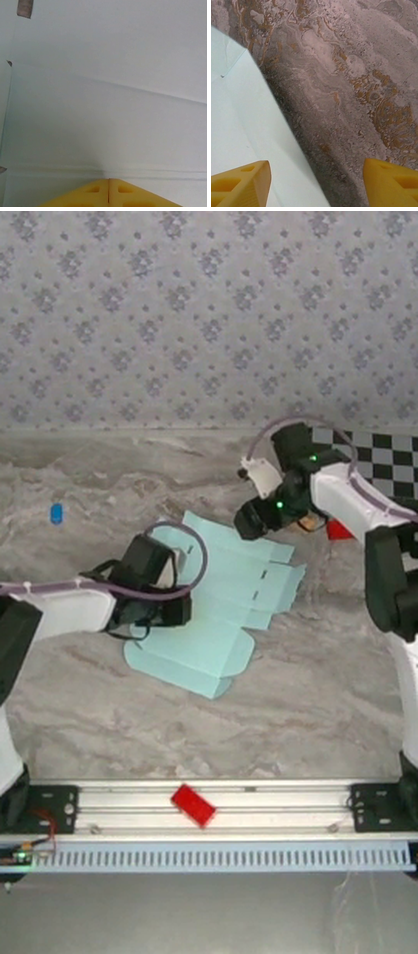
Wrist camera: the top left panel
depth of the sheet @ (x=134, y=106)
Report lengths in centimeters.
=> I'd estimate 10.9 cm.
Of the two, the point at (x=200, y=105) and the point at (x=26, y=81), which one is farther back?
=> The more distant is the point at (x=200, y=105).
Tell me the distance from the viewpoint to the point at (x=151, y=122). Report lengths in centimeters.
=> Its depth is about 11.2 cm.
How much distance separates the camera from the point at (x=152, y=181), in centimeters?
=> Somewhere near 11.1 cm.
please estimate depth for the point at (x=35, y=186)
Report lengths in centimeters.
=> 9.5 cm from the camera.
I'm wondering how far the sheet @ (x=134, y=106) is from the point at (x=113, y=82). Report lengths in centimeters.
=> ~1.6 cm
